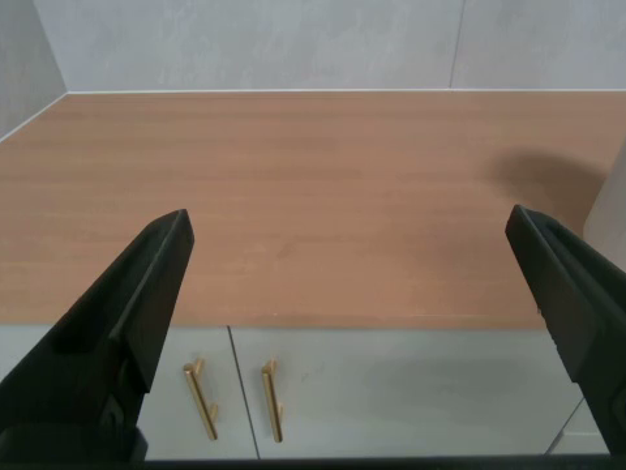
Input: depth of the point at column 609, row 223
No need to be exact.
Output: approximately 42 cm
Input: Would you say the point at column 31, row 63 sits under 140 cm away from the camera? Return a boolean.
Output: true
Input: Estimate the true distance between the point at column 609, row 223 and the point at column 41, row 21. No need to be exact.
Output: approximately 96 cm
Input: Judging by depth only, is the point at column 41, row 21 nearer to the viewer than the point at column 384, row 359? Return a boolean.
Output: false
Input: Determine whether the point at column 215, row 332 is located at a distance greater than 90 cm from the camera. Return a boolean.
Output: false
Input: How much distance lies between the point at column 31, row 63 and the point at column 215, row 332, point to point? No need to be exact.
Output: approximately 69 cm
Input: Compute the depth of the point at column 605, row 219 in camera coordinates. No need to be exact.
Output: approximately 43 cm
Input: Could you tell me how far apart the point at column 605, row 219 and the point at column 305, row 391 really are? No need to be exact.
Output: approximately 37 cm
